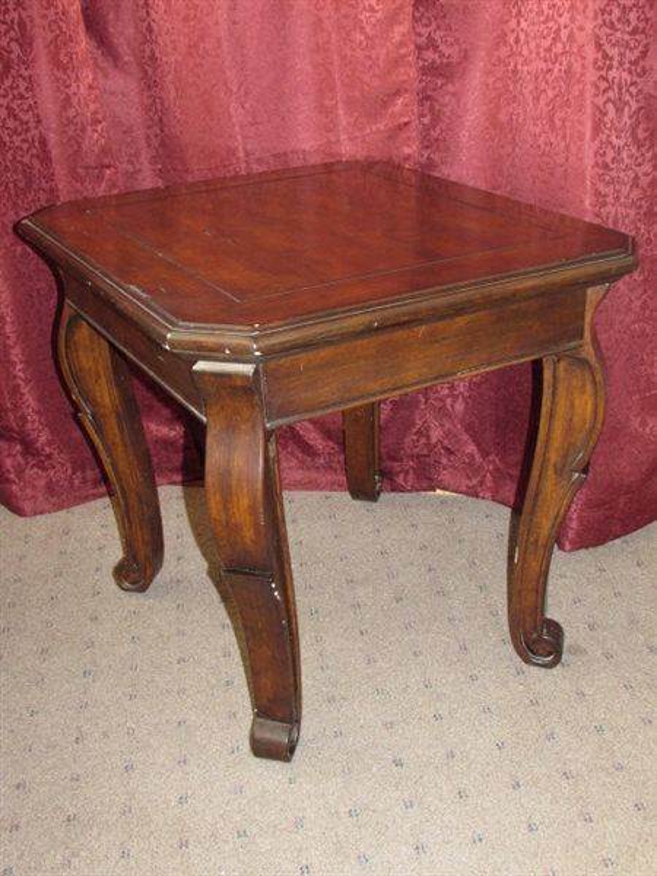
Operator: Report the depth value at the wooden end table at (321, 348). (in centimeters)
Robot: 176.6 centimeters.
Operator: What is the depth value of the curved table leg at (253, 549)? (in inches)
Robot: 72.7 inches.
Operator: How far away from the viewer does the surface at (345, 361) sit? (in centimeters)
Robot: 179.9 centimeters.
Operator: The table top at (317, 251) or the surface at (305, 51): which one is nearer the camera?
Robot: The table top at (317, 251).
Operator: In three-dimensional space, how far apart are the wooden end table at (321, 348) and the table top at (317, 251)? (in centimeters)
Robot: 21.7 centimeters.
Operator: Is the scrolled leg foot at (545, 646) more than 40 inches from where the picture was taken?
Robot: Yes.
